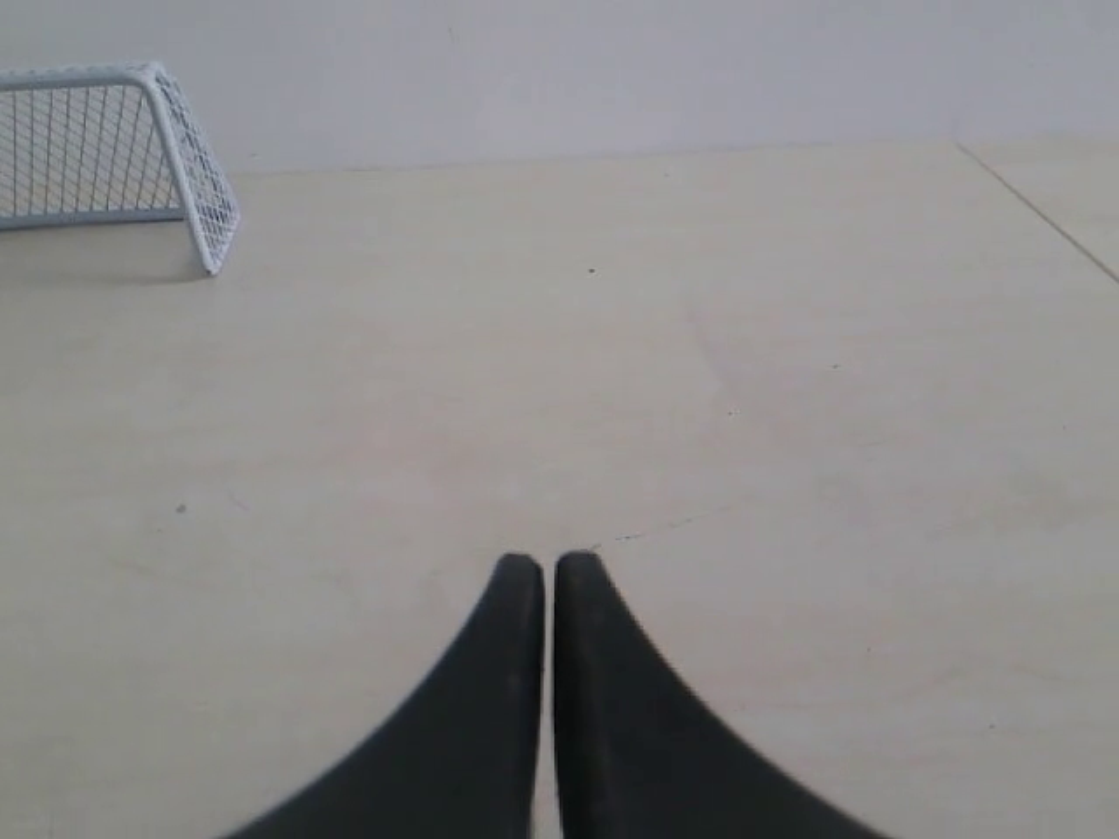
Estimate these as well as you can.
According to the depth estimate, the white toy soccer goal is 0.59 m from the camera.
